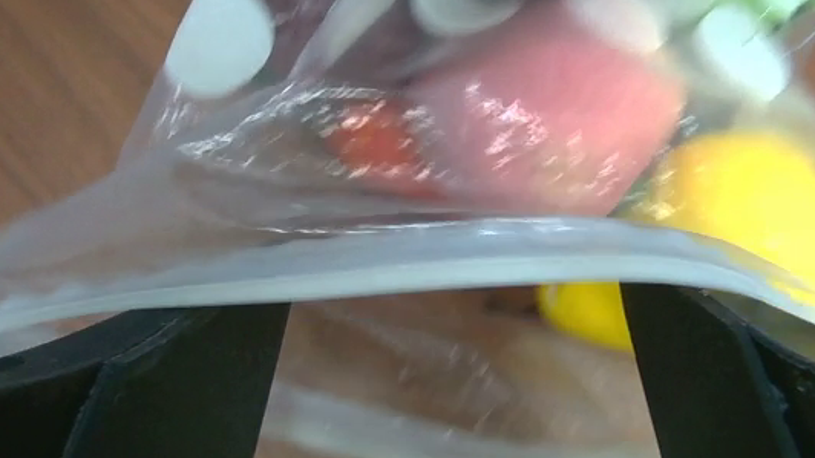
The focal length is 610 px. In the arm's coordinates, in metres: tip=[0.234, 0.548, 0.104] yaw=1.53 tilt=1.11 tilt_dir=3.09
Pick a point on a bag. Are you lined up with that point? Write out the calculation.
Bag: pixel (414, 147)
Going straight down, the gripper lands at: (450, 278)
Gap right in the picture ≈ -0.010 m
Gap up in the picture ≈ 0.026 m
Picture right, in the arm's axes = (cos(yaw), sin(yaw)) = (cos(1.53), sin(1.53)) = (0.041, 0.999)
Picture up, in the arm's axes = (-sin(yaw), cos(yaw)) = (-0.999, 0.041)
Move = gap right × picture right + gap up × picture up = -0.010 × (0.041, 0.999) + 0.026 × (-0.999, 0.041) = (-0.026, -0.009) m
New position = tip + move = (0.234, 0.548) + (-0.026, -0.009) = (0.208, 0.539) m
Length of the move = √((-0.026)² + (-0.009)²) = 0.028 m
Lined up (within 0.02 m)? 0.028 ≥ 0.02, so no
